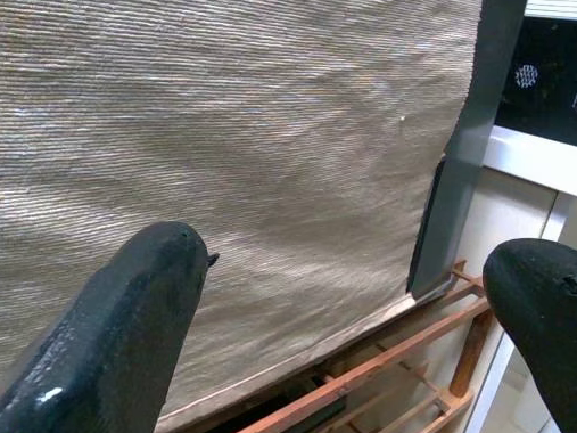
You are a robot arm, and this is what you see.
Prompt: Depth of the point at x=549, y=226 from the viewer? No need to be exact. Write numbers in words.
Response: forty-nine centimetres

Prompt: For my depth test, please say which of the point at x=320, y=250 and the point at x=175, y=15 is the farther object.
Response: the point at x=320, y=250

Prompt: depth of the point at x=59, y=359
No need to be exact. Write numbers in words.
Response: six centimetres

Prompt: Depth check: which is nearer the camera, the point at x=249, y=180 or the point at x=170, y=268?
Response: the point at x=170, y=268

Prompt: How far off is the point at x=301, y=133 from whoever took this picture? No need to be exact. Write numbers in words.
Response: twenty-four centimetres

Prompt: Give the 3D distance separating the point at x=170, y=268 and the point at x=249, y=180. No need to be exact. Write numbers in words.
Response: fifteen centimetres

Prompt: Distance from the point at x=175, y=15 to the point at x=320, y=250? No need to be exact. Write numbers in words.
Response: sixteen centimetres

